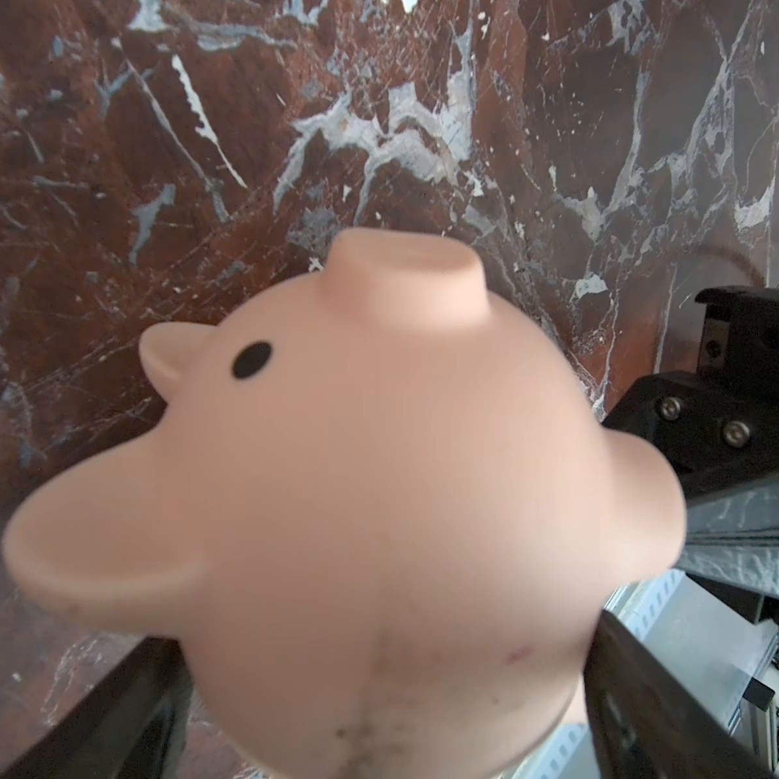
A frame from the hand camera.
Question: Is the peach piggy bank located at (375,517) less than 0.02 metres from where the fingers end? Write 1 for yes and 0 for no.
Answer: 0

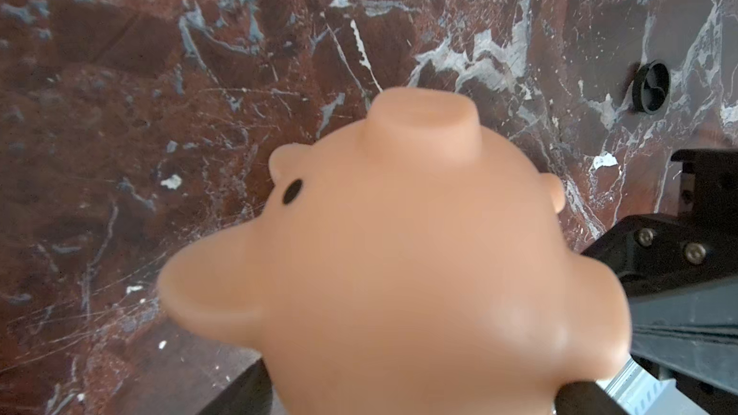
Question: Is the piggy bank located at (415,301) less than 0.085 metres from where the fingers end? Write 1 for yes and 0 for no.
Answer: 1

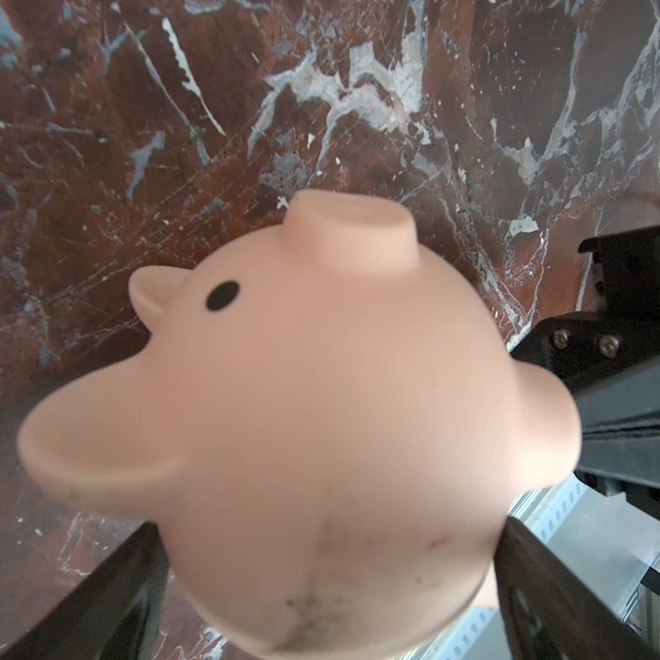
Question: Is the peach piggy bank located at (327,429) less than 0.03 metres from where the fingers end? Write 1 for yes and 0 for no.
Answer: 0

